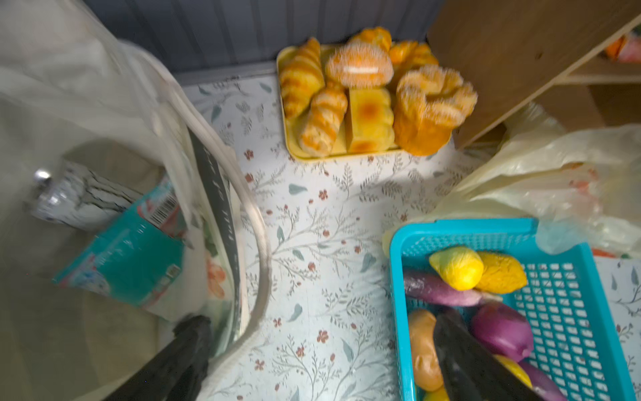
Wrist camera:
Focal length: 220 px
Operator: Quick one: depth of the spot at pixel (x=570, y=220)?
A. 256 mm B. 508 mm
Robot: A
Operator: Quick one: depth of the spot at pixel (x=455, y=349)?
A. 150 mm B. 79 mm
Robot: B
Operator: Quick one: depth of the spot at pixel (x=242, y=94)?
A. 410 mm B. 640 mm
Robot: A
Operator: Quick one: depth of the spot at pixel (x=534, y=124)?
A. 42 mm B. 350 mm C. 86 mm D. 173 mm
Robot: B
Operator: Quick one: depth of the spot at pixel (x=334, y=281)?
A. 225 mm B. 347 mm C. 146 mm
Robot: B
